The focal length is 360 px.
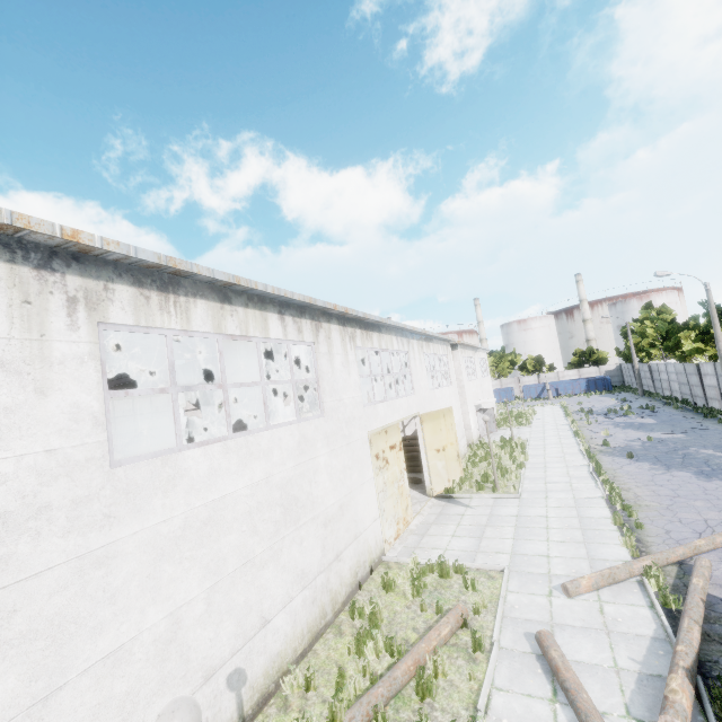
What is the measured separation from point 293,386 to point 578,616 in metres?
8.12

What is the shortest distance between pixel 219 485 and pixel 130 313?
331 centimetres

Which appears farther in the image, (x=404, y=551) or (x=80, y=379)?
(x=404, y=551)

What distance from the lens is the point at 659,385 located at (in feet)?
131

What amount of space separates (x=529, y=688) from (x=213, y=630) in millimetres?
5483

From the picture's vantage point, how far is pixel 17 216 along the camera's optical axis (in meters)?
4.21

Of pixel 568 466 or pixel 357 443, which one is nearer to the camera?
pixel 357 443

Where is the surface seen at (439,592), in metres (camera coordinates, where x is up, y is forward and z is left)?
(-6.03, 9.38, -2.04)

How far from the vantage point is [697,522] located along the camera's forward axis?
1105cm

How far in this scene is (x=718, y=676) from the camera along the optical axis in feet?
17.8

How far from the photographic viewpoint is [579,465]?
18.7 m

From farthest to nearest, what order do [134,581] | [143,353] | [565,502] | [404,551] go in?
[143,353], [565,502], [404,551], [134,581]

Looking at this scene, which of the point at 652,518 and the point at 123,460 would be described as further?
the point at 652,518

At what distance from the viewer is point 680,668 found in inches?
225

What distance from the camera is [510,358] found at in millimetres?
68375

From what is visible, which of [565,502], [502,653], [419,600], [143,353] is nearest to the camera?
[502,653]

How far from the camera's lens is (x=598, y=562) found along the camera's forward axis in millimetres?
9711

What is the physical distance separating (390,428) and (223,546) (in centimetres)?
824

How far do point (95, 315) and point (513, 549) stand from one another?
39.8ft

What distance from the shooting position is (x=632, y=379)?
5141cm

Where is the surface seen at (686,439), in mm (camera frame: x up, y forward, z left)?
(-4503, 20734, -18693)

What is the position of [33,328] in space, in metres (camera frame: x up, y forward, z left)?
(0.40, 4.50, 4.08)

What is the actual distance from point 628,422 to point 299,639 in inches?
1185
